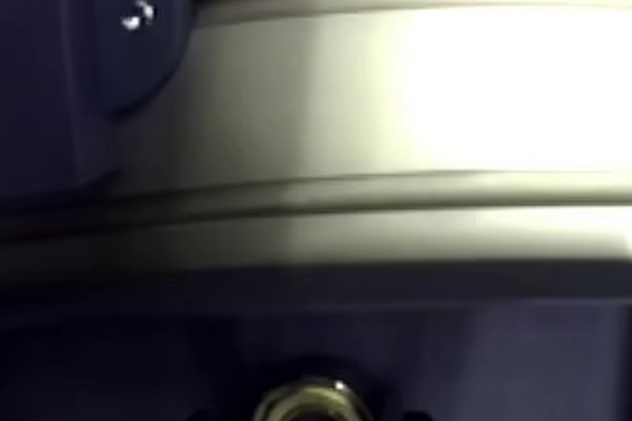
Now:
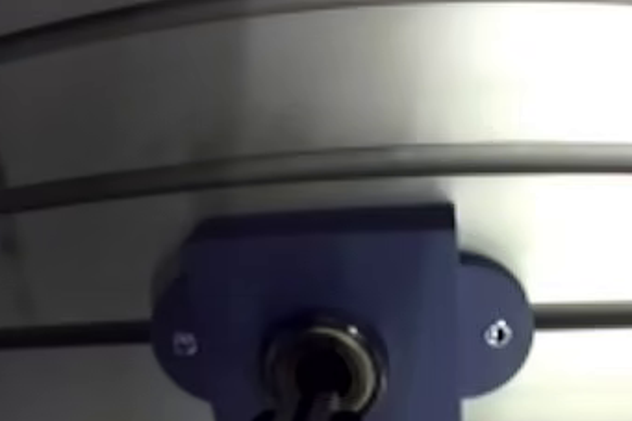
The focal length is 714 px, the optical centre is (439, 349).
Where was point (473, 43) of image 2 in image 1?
out of view
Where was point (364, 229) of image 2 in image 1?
out of view
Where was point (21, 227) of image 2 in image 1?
out of view
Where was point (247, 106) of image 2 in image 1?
out of view
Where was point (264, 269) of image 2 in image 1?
out of view
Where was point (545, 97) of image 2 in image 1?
out of view
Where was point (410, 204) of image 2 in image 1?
out of view
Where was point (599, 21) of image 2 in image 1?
out of view
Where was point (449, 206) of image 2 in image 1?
out of view
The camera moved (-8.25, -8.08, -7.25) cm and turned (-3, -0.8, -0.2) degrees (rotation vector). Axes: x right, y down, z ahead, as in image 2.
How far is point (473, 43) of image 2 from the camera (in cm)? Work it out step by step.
In image 1: out of view, so can't triangulate
Depth ≈ 18.2 cm
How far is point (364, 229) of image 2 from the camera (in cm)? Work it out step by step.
In image 1: out of view, so can't triangulate
Depth ≈ 18.6 cm
